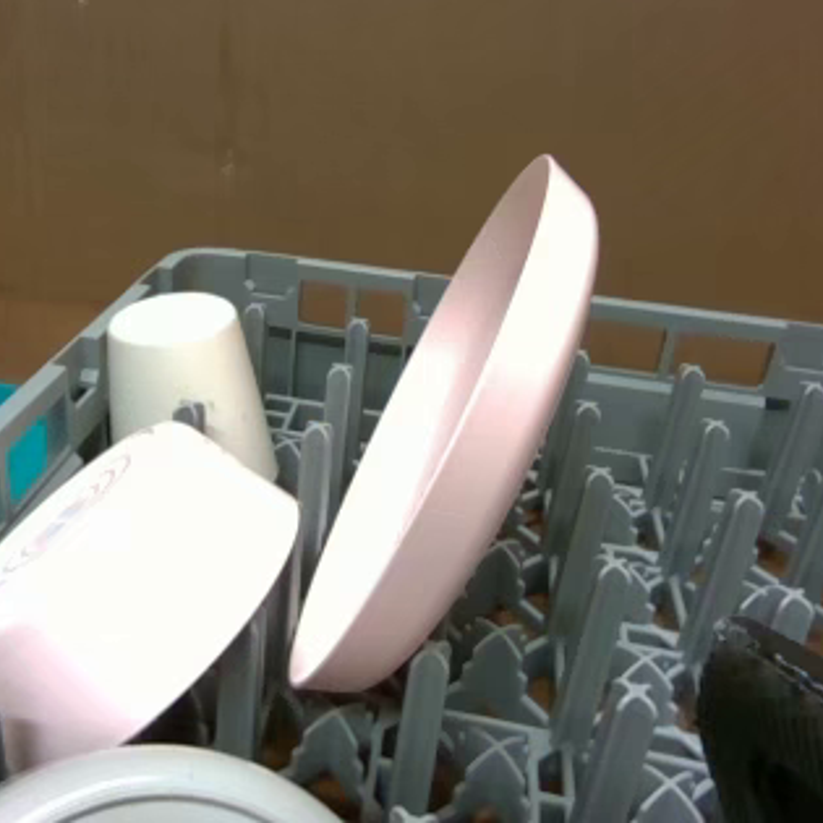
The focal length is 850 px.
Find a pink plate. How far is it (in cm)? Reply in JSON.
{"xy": [468, 414], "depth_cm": 18.6}
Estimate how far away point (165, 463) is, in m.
0.246
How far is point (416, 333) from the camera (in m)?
0.460
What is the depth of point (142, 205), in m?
0.610
